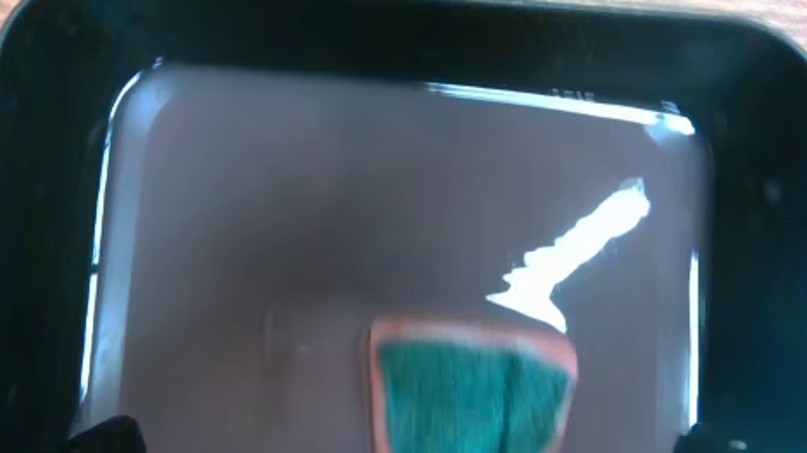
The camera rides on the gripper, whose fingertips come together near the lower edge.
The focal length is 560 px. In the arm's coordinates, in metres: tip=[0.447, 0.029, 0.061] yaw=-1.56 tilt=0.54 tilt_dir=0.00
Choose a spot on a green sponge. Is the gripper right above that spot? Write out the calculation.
Green sponge: at (466, 440)
Spot straight below the gripper: (406, 406)
Gap right in the picture: about 0.014 m
Gap up in the picture: about -0.008 m
Picture right, in the arm's axes = (cos(yaw), sin(yaw)) = (cos(-1.56), sin(-1.56)) = (0.011, -1.000)
Picture up, in the arm's axes = (-sin(yaw), cos(yaw)) = (1.000, 0.011)
Move = gap right * picture right + gap up * picture up = 0.014 * (0.011, -1.000) + (-0.008) * (1.000, 0.011) = (-0.008, -0.014) m
New position = tip + move = (0.447, 0.029) + (-0.008, -0.014) = (0.439, 0.015) m
Distance to move = sqrt((-0.008)^2 + (-0.014)^2) = 0.016 m
Lined up (within 0.02 m)? 0.016 < 0.02, so yes
